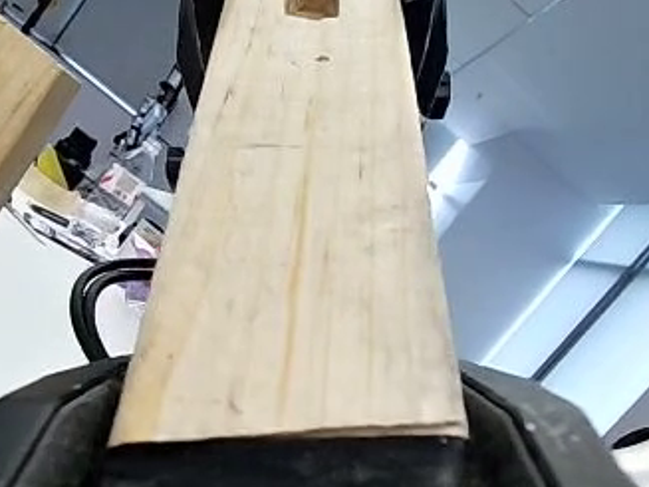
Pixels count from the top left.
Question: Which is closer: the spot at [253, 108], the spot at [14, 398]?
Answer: The spot at [14, 398]

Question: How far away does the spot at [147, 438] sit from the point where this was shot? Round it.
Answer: 7 cm

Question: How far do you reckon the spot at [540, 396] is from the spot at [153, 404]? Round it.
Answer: 5 cm

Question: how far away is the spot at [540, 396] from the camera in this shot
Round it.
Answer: 7 cm

